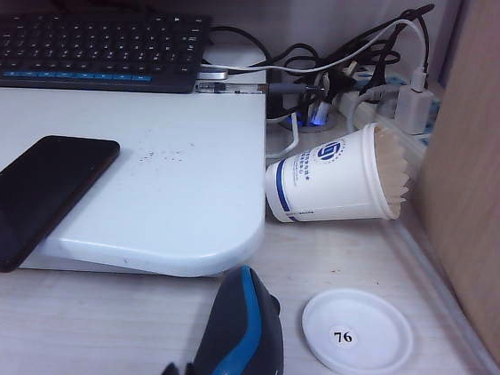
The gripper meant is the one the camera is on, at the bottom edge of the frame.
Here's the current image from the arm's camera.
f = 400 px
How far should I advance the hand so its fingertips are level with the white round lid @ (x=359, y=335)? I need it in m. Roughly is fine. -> About 0.13 metres, forward only.
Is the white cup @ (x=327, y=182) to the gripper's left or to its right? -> From what I can see, right.
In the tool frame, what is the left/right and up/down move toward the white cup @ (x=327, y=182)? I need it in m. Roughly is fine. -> The in-plane displacement from the gripper axis to the white cup @ (x=327, y=182) amounts to 0.09 metres to the right and 0.06 metres down.
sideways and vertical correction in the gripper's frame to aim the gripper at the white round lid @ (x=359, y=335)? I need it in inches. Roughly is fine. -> You'd move 4 inches to the right and 5 inches down.
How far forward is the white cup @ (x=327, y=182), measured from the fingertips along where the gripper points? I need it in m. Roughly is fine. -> 0.22 metres more.
